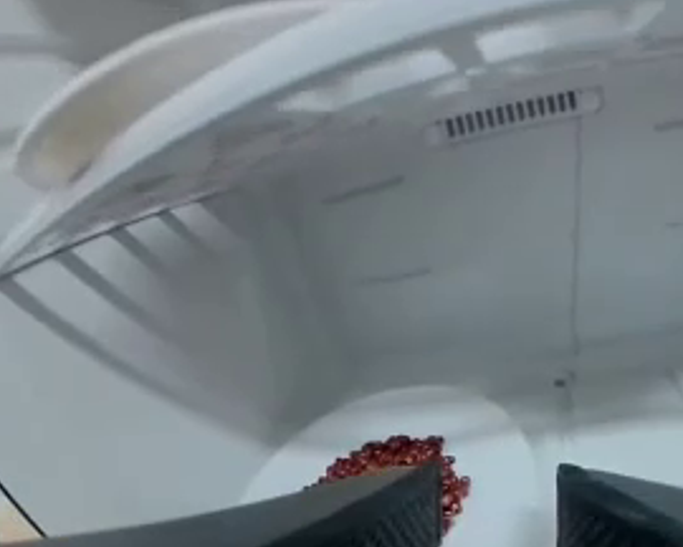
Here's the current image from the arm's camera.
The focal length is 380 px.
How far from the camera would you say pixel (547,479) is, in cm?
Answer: Roughly 14.2 centimeters.
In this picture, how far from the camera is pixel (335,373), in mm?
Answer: Roughly 292 millimeters.
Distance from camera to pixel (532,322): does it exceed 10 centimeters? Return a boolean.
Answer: True
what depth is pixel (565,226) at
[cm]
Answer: Roughly 19.5 centimeters.
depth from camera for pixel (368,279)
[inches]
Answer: Roughly 10.4 inches.
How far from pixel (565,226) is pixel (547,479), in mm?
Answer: Roughly 142 millimeters.
